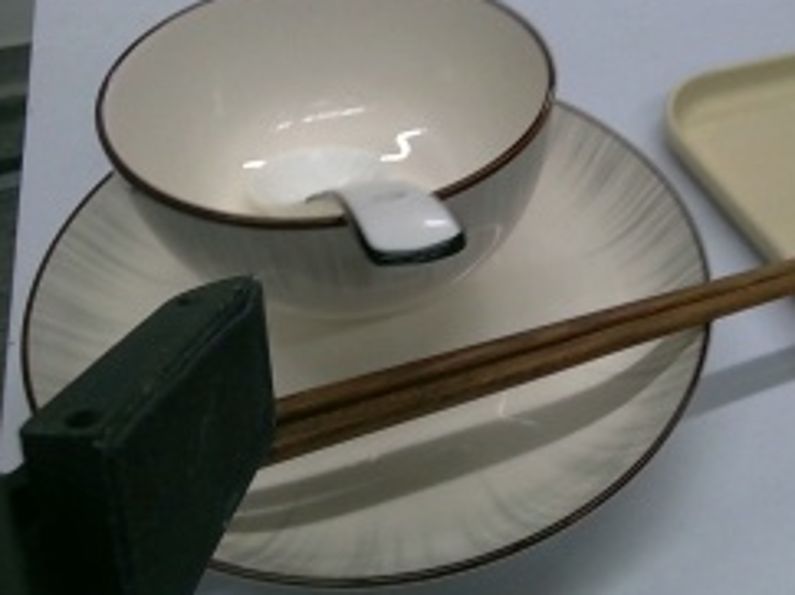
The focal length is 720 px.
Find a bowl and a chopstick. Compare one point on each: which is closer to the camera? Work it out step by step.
Bowl: at (326, 83), depth ~ 22.7 cm
Chopstick: at (340, 409), depth ~ 13.2 cm
Comparison: 13.2 < 22.7
Closer: chopstick
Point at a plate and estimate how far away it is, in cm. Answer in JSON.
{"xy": [412, 504], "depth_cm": 17.4}
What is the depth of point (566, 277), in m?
0.224
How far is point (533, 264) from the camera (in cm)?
22.8
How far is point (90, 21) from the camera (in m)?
0.337
